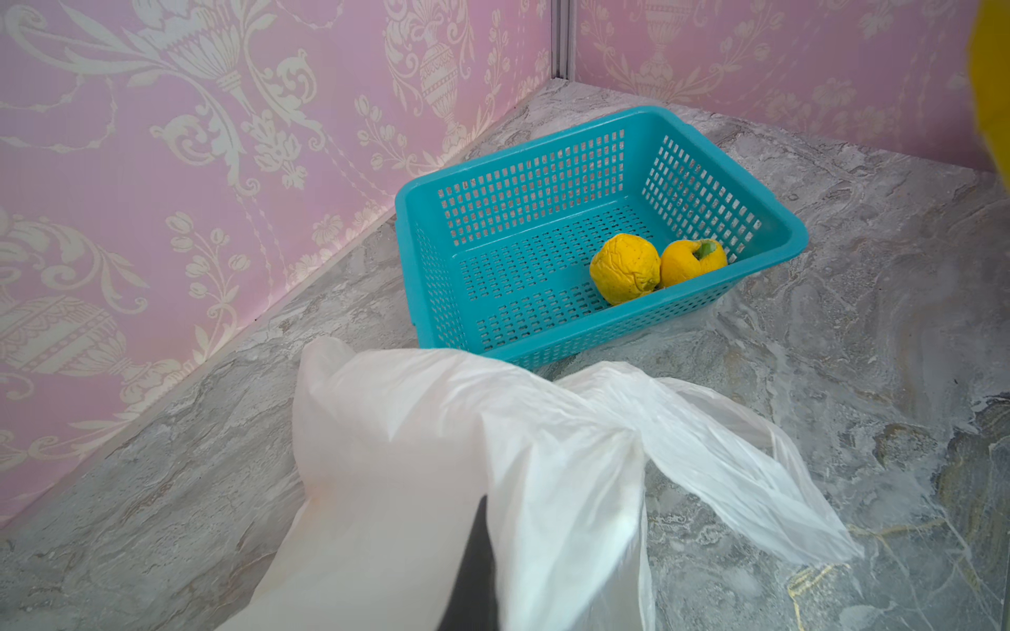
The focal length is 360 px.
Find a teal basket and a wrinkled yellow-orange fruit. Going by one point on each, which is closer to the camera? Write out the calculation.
Teal basket: pixel (506, 222), depth ~ 48.8 cm
Wrinkled yellow-orange fruit: pixel (626, 261), depth ~ 37.6 cm
Depths: 37.6 < 48.8
Answer: wrinkled yellow-orange fruit
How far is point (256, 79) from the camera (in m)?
0.40
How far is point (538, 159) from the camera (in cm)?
44.6
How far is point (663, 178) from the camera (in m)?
0.45
